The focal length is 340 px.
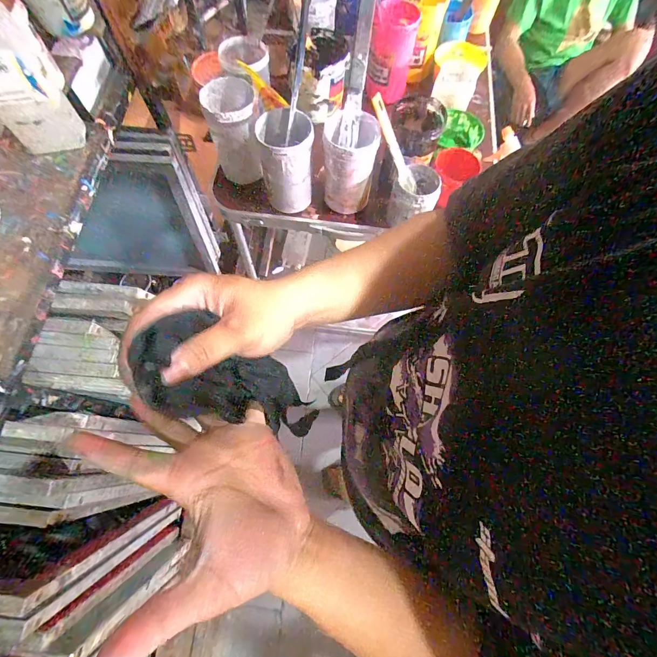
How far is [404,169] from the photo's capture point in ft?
1.947

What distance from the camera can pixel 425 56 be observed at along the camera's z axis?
2.545 ft

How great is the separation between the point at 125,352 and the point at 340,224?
0.545m

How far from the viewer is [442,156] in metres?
0.669

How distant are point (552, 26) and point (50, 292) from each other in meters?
2.076

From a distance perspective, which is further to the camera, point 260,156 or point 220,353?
point 260,156

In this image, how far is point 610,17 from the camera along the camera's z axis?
56.65 inches

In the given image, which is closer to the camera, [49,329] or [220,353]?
[220,353]

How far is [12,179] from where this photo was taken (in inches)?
22.91

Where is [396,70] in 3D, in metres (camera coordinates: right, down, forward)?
(0.149, -0.567, 0.739)

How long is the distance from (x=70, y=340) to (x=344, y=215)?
0.564m

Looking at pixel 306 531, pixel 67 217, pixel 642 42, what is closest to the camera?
pixel 306 531

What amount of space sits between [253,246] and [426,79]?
0.767 metres

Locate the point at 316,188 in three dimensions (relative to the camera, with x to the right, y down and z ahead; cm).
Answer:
(-2.5, -29.4, 70.5)

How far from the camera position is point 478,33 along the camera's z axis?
0.872m

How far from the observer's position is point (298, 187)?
613 mm

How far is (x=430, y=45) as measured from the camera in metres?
0.763

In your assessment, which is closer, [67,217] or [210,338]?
[210,338]

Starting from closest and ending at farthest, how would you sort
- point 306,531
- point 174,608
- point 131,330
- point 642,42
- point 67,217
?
point 174,608
point 131,330
point 306,531
point 67,217
point 642,42

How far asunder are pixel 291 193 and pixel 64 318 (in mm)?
484

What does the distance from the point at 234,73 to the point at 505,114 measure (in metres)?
1.183

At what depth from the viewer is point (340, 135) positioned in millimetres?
592

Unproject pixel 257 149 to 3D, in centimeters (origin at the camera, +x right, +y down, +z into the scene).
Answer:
(-12.4, -31.1, 58.3)
